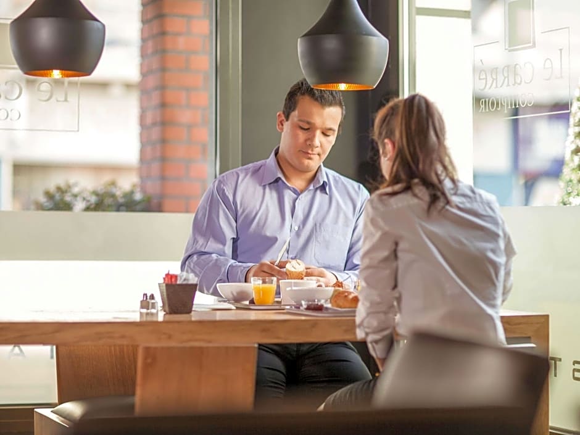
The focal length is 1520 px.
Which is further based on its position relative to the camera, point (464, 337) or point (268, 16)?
point (268, 16)

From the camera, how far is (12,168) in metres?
7.08

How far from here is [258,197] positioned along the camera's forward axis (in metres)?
5.54

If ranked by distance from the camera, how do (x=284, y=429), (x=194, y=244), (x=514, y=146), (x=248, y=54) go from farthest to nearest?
(x=248, y=54) > (x=514, y=146) > (x=194, y=244) > (x=284, y=429)

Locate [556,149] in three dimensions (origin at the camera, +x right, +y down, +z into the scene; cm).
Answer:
(105, -27, 599)

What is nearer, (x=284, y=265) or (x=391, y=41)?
(x=284, y=265)

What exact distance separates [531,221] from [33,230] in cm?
231

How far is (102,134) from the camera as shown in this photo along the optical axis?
730 centimetres

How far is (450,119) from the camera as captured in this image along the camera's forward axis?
732 cm

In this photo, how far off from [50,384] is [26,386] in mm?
132

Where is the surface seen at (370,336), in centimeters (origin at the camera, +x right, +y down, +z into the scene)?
(18, 27, 346)

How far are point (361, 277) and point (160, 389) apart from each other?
47.9 inches

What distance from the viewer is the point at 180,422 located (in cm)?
166

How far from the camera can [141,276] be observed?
24.4ft

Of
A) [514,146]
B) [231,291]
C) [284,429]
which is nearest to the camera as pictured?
[284,429]

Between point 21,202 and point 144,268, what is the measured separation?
2.39 feet

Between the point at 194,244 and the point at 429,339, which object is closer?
the point at 429,339

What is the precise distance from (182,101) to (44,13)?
3294 mm

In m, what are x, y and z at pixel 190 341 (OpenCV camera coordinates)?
(-0.24, 0.30, 3.61)

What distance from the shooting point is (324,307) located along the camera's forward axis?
13.5 ft

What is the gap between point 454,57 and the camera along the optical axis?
727cm

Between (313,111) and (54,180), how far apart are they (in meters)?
2.18

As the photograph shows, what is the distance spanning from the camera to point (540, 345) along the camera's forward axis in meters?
4.00
